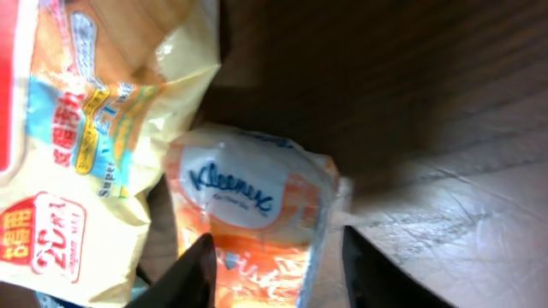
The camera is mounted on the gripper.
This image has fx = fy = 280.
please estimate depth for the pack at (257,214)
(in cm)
8.5 cm
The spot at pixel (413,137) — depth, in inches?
3.5 in
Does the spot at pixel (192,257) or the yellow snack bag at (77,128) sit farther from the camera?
The yellow snack bag at (77,128)
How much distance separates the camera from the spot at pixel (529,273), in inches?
3.7 in
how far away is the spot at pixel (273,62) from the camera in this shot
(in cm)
9.5 cm
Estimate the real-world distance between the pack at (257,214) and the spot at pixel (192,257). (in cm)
2.2 cm
